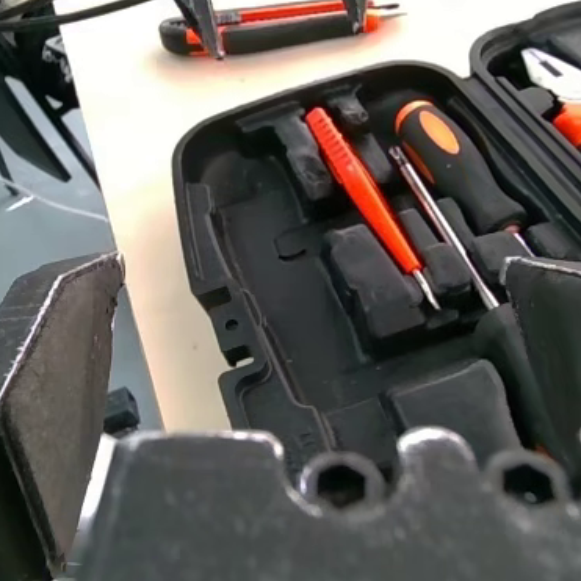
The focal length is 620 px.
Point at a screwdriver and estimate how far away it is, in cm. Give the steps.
Location: (448, 160)
Endpoints: (449, 195), (485, 163)
Span in the image = sqrt((485 - 449)^2 + (195 - 163)^2) = 48 px
Real span: about 2.0 cm
Depth = focal length * real span / span in the image = 620 * 2.0 / 48 = 25.8 cm
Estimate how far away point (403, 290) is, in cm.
21.9
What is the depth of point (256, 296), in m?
0.25
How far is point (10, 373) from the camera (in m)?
0.06
